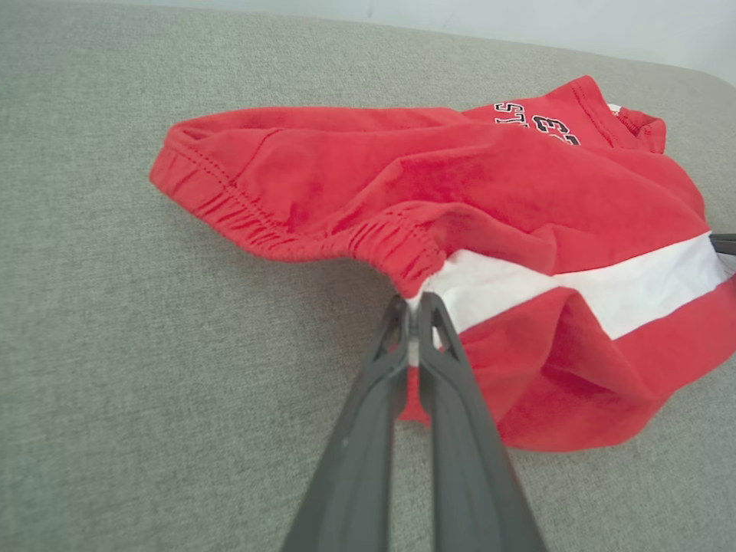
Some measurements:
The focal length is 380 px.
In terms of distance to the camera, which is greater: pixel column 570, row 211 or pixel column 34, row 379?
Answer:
Pixel column 570, row 211.
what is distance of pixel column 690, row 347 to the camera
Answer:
17.5 centimetres.
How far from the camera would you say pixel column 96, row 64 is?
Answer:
20.1 centimetres.
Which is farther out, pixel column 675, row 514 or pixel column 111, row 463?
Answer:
Pixel column 675, row 514.
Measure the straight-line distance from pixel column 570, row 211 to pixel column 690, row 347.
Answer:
9.6 centimetres.
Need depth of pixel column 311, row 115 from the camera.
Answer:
17.4 centimetres.
